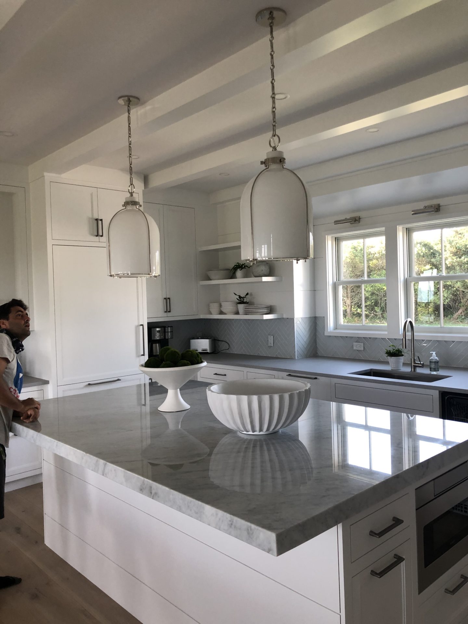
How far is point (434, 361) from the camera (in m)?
4.309
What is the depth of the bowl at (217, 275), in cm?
622.8
